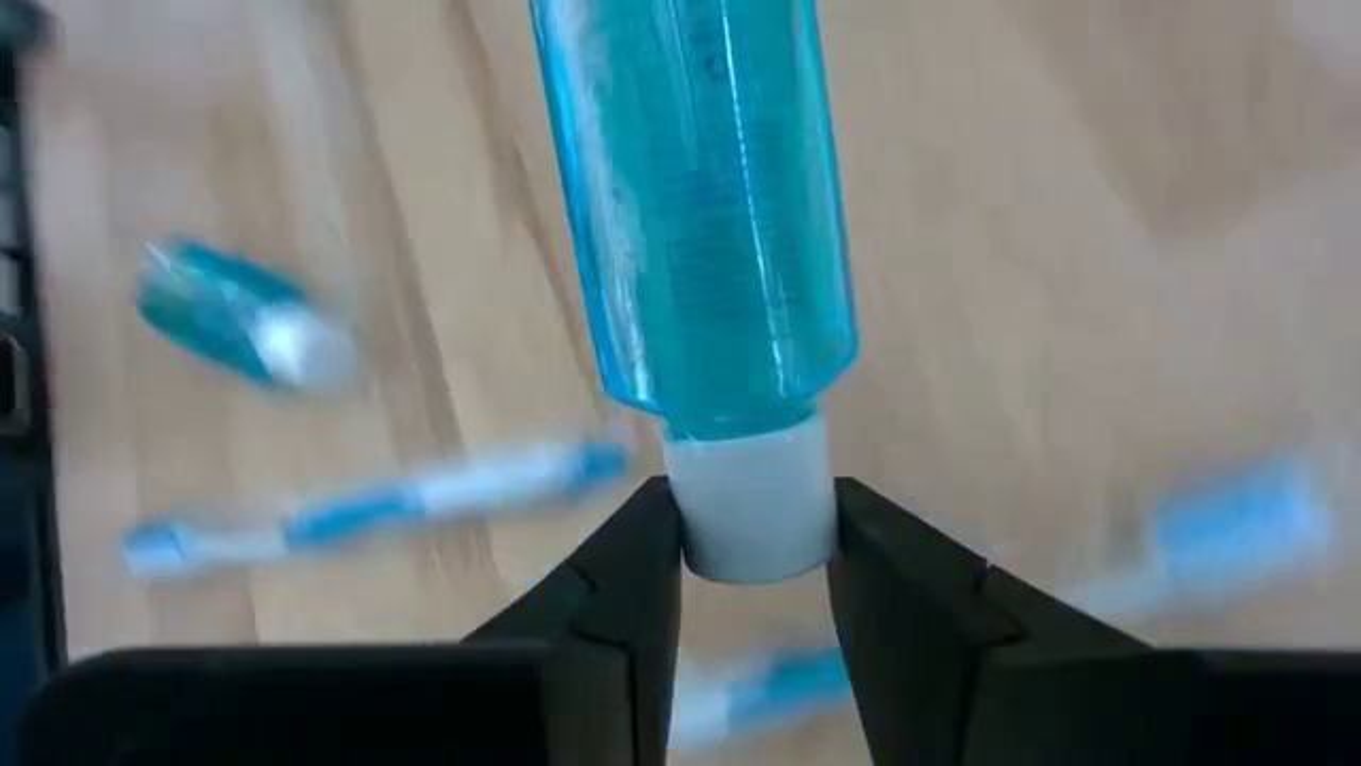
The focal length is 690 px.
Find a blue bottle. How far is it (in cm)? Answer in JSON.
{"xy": [683, 77], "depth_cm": 7.6}
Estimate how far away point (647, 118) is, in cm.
7.7
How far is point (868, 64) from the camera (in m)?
0.187
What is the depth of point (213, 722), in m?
0.035
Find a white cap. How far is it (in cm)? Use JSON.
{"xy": [753, 490], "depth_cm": 8.4}
